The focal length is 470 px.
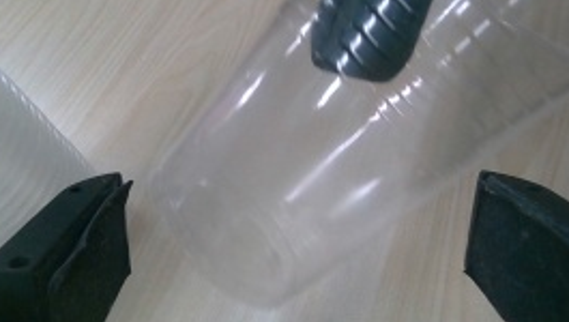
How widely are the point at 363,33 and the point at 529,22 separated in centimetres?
15.2

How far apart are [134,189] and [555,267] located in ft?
0.616

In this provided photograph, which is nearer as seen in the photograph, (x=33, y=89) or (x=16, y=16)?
(x=33, y=89)

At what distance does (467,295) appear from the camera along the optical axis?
16.8 cm

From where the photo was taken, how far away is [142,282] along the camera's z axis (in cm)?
19.3

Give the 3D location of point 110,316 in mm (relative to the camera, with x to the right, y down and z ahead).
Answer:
(-72, 65, 187)

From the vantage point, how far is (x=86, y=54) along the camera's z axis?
296 millimetres

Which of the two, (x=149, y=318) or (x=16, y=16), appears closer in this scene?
(x=149, y=318)

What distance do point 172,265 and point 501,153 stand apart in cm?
14.5

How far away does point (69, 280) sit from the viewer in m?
0.070

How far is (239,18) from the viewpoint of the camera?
285mm

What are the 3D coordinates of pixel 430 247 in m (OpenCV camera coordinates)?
(0.055, 0.033, 0.180)

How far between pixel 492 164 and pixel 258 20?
0.515 feet

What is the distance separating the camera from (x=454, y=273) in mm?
173

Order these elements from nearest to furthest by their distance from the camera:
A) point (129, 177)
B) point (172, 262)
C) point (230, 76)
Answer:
point (172, 262), point (129, 177), point (230, 76)

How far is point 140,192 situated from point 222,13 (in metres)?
0.132

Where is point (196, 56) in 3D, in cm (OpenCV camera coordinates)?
(-5.2, -6.1, 27.3)

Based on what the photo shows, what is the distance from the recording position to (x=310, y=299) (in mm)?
177

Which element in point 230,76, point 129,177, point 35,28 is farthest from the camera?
point 35,28

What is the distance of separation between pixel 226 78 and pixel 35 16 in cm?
18.7

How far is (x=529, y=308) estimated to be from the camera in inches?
3.29

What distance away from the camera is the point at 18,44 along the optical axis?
12.62 inches

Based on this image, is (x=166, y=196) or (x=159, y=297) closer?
(x=159, y=297)
